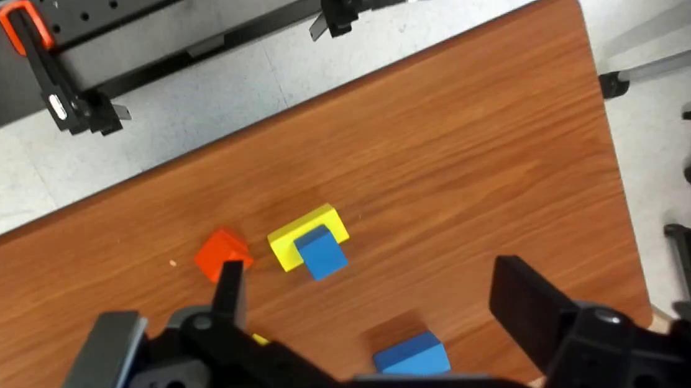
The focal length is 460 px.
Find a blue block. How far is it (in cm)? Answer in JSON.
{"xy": [319, 250], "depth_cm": 34.6}
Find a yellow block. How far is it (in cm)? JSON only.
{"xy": [322, 216], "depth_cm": 37.5}
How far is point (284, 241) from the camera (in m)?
0.378
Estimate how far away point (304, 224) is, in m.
0.376
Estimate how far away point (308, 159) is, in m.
0.390
